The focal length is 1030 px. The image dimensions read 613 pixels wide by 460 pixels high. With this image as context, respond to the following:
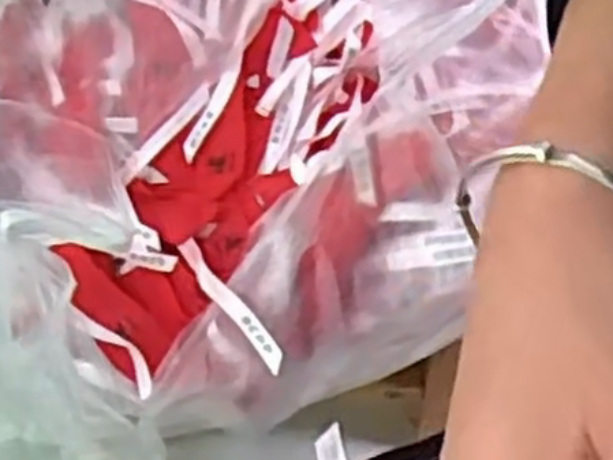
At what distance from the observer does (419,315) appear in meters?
0.56

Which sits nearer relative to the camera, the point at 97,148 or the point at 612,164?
the point at 612,164

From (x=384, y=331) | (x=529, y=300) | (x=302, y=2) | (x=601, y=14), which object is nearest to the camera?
(x=529, y=300)

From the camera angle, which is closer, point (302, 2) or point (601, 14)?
point (601, 14)

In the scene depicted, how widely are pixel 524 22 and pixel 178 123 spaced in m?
0.22

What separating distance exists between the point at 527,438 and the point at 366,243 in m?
0.30

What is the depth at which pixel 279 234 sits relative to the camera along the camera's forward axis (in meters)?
0.54

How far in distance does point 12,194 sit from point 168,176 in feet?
0.30

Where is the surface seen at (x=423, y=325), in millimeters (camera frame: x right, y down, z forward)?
(64, 52, 561)

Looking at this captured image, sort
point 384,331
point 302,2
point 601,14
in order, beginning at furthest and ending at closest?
point 302,2
point 384,331
point 601,14

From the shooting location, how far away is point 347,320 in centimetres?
55.0

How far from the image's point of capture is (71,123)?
63.4 cm

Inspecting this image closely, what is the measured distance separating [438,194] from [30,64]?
0.27 metres

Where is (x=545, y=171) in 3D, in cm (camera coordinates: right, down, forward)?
(6.5, -1.6, 27.7)

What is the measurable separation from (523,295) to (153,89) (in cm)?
41.6

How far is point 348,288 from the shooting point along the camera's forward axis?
543mm

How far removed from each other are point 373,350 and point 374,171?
97 millimetres

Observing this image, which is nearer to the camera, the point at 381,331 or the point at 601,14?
the point at 601,14

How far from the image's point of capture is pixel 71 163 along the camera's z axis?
2.074 feet

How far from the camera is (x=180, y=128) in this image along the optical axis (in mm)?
635

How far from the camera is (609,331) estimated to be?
242mm

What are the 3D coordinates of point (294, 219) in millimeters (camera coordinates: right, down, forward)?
(-6, -6, 540)

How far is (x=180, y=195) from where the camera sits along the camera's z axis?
2.078ft
